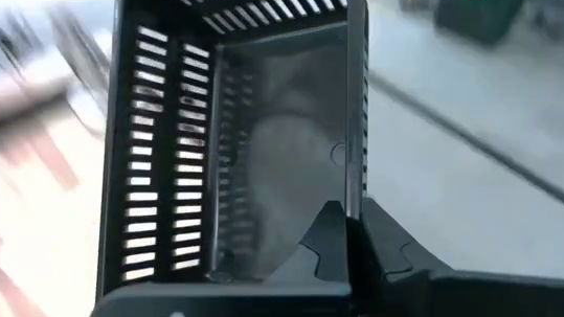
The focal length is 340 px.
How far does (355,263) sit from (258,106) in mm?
113

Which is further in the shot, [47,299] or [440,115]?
[440,115]

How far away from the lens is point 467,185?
514mm

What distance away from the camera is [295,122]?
16.9 cm

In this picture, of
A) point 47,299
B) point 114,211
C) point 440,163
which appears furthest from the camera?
point 440,163

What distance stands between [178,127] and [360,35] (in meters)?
0.102

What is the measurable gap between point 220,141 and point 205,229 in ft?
0.153

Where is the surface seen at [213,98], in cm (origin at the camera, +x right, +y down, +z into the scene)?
(-3.7, -3.3, 18.7)

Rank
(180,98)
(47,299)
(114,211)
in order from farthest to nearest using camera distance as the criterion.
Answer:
(47,299), (180,98), (114,211)

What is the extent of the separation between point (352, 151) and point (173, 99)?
0.347 ft

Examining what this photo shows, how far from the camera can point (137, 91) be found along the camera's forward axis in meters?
0.154

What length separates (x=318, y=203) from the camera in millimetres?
159

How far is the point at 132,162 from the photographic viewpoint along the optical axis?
15.1 cm

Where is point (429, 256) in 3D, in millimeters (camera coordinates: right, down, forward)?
(30, 20, 66)

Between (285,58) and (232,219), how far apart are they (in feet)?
0.286

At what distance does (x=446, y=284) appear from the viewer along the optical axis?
39mm

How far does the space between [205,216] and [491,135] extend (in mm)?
529

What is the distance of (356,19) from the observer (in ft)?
0.348

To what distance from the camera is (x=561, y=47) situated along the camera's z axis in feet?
1.847

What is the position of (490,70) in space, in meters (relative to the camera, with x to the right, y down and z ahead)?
(0.370, -0.156, 0.575)

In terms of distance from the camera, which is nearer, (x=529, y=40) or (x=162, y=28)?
(x=162, y=28)

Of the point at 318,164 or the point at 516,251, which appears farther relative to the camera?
the point at 516,251

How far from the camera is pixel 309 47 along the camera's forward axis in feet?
0.556
